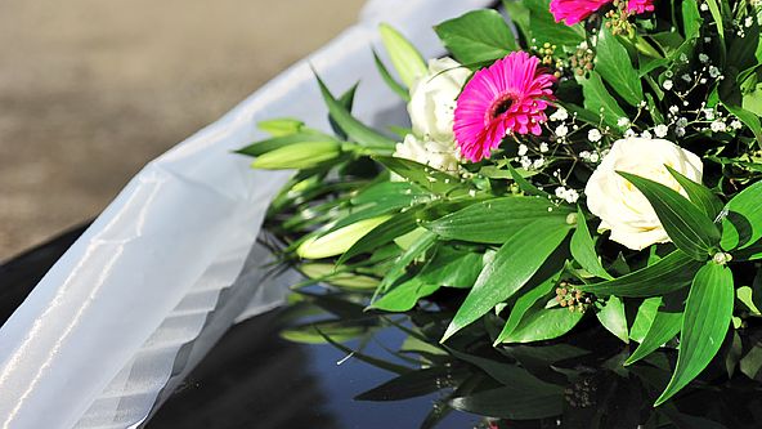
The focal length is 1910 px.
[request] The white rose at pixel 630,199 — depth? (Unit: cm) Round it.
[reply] The camera is 138 cm from the white rose at pixel 630,199.
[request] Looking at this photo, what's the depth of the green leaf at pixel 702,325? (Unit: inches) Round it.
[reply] Depth: 54 in.
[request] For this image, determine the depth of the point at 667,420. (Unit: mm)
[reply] 1361 mm, roughly.
